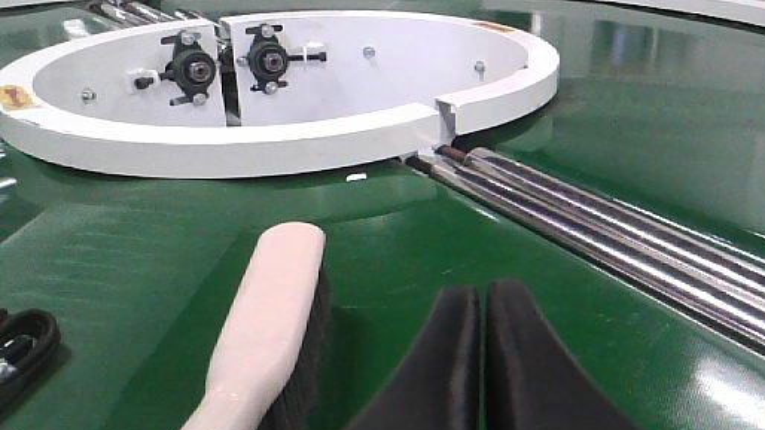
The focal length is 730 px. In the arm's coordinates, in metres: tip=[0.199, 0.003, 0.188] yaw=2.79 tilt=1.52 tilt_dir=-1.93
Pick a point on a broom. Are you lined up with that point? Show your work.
Broom: pixel (261, 328)
Going straight down, the gripper lands: below the picture
Offset right in the picture ≈ -0.091 m
Offset up in the picture ≈ 0.173 m
Picture right, in the arm's axes = (cos(yaw), sin(yaw)) = (cos(2.79), sin(2.79)) = (-0.939, 0.344)
Picture up, in the arm's axes = (-sin(yaw), cos(yaw)) = (-0.344, -0.939)
Move = offset right × picture right + offset up × picture up = -0.091 × (-0.939, 0.344) + 0.173 × (-0.344, -0.939) = (0.026, -0.194) m
Goal = tip + move = (0.199, 0.003) + (0.026, -0.194) = (0.225, -0.191) m
Distance to move = √(0.026² + (-0.194)²) = 0.196 m
Lined up (within 0.02 m)? 0.196 ≥ 0.02, so no
